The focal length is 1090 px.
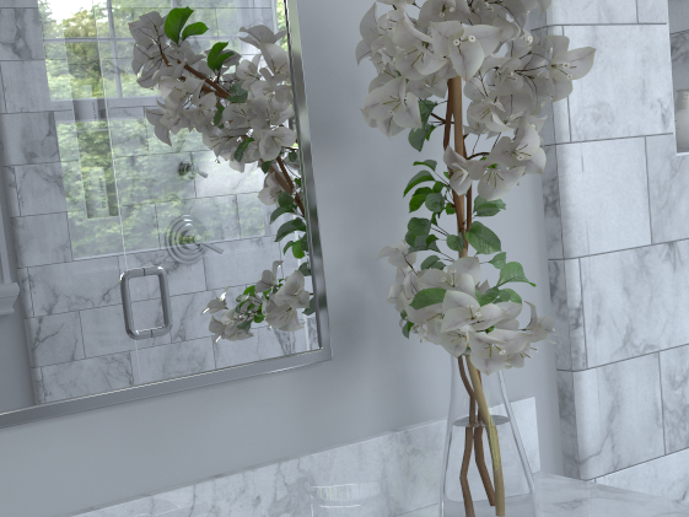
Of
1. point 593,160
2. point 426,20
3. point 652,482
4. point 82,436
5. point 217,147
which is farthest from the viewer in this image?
point 593,160

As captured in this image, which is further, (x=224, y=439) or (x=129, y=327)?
(x=224, y=439)

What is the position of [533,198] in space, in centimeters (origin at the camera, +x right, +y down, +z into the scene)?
(27, -8, 159)

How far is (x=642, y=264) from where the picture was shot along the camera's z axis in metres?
4.36

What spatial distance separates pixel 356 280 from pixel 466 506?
1.05 ft

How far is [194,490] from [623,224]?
137 inches

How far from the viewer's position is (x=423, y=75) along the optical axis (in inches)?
43.7

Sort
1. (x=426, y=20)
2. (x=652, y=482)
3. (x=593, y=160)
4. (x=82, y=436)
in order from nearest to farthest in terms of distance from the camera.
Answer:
(x=426, y=20) → (x=82, y=436) → (x=652, y=482) → (x=593, y=160)

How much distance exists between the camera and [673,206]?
4390mm

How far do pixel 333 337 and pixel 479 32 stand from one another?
1.54ft

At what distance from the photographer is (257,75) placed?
1.29 m

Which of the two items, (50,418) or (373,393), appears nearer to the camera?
(50,418)

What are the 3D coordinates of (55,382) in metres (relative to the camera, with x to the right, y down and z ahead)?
(-0.31, 0.13, 1.13)

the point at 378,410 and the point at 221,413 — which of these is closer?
the point at 221,413

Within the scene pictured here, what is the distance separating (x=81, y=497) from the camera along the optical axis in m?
1.17

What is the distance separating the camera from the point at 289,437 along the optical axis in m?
1.34

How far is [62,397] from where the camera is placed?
114 centimetres

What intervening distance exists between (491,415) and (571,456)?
39cm

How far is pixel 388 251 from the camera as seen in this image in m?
1.34

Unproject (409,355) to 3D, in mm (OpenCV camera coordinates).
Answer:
(86, 129, 1451)

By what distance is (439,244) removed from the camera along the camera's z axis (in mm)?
1482

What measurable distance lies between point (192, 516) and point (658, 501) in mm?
587

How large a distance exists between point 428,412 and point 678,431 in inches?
112
